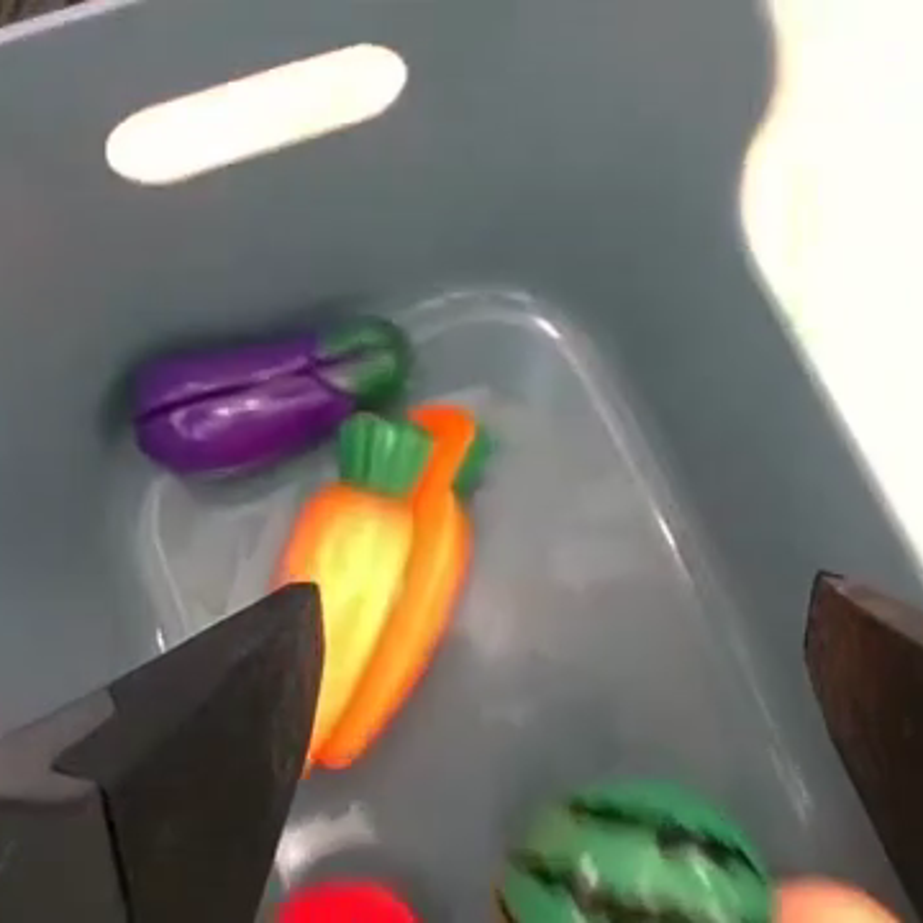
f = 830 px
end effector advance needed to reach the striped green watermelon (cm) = 3.3
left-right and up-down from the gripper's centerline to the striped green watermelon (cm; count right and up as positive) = [+2.0, -7.4]
